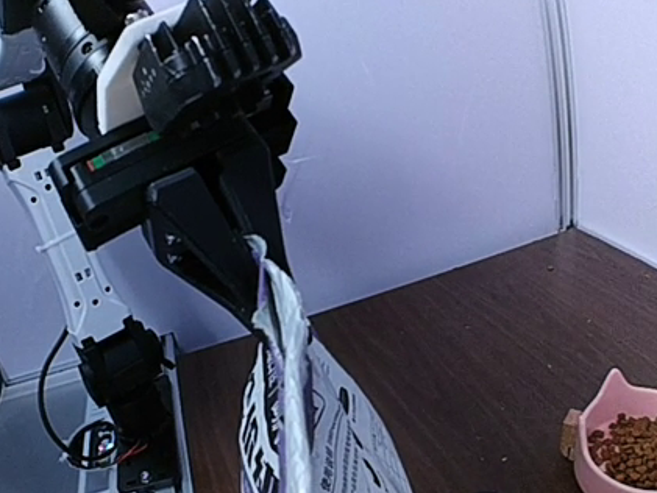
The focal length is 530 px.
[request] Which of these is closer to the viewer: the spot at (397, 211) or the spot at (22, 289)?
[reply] the spot at (22, 289)
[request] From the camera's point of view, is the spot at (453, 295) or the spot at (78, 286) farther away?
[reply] the spot at (453, 295)
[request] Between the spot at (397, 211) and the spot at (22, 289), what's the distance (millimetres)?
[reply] 564 millimeters
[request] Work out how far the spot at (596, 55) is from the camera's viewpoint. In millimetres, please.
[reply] 740 millimeters
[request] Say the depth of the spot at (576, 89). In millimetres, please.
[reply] 812 millimeters
